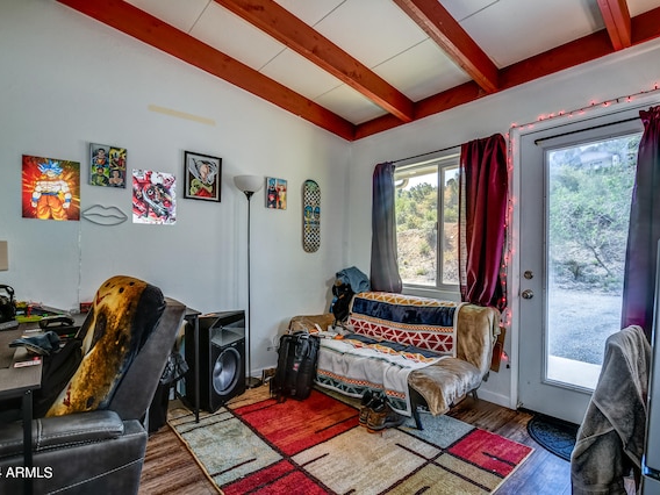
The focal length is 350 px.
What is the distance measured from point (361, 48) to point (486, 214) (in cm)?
168

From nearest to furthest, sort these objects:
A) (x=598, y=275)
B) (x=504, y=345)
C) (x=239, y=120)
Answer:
(x=598, y=275)
(x=504, y=345)
(x=239, y=120)

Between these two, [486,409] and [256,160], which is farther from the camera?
[256,160]

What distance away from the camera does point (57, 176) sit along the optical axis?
258 centimetres

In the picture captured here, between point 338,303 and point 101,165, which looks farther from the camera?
point 338,303

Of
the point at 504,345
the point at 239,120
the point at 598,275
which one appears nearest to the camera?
the point at 598,275

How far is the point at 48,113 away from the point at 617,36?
12.6 ft

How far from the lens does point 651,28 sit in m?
2.11

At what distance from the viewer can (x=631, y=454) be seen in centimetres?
111

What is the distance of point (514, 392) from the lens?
2749 millimetres

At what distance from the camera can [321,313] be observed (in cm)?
412

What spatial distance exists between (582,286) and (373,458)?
6.11 feet

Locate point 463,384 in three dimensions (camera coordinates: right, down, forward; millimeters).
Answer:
(923, 944, 2391)

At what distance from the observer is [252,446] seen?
2.23 meters

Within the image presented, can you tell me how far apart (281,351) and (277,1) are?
2.65 m

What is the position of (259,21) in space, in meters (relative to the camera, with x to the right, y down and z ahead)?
(-0.48, -1.54, 2.41)

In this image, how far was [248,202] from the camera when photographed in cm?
350

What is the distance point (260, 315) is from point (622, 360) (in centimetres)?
296

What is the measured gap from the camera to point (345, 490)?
1.81m

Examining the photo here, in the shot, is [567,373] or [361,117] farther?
[361,117]

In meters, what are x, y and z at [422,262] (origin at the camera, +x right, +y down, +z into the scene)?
(0.95, 0.15, 3.57)

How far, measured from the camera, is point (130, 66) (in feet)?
9.43

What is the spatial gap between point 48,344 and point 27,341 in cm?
7
